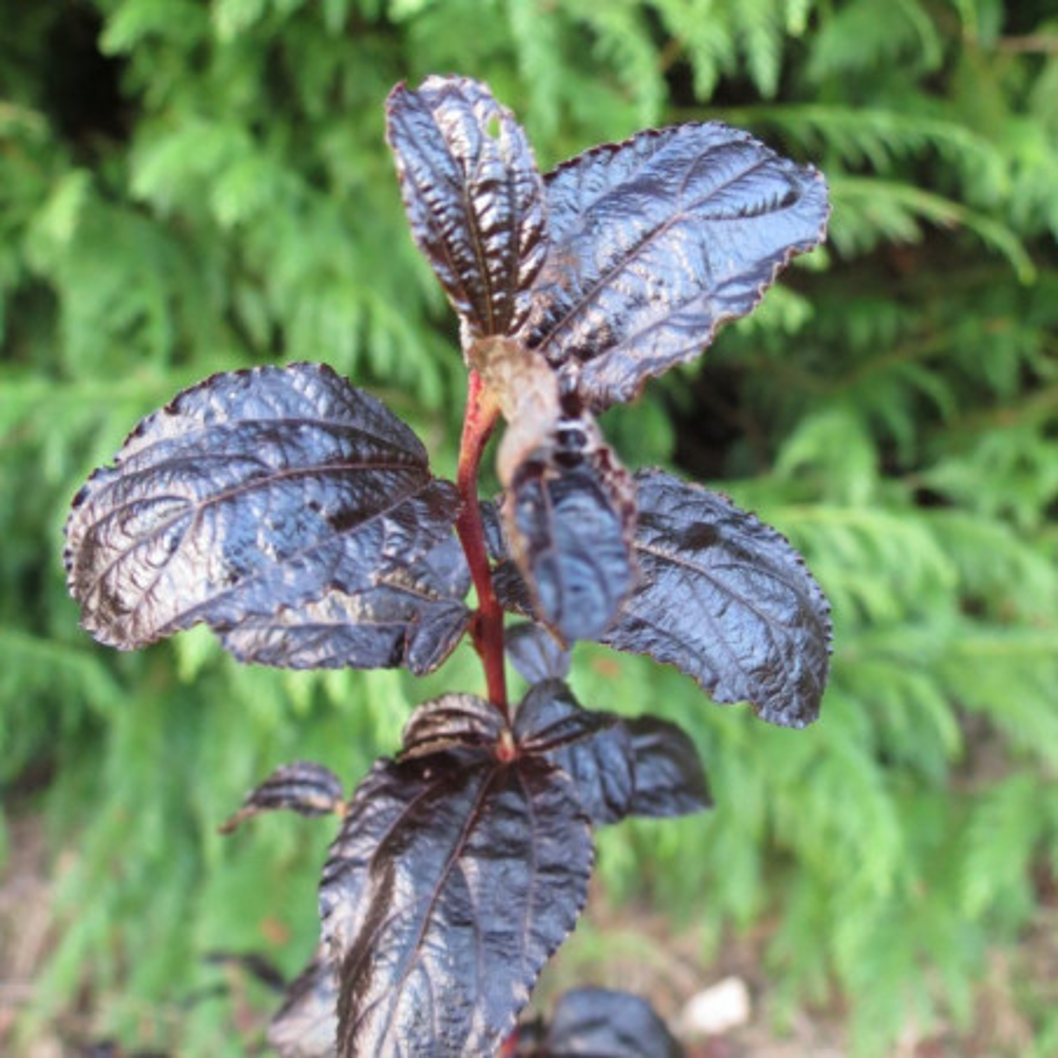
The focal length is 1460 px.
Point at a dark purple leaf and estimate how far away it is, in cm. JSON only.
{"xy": [249, 504], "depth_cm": 23.0}
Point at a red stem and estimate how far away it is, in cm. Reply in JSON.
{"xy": [476, 541], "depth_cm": 25.4}
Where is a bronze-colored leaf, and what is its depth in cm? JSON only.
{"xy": [663, 251], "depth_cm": 23.9}
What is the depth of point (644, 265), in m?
0.239
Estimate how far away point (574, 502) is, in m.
0.212
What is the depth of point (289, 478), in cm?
23.4
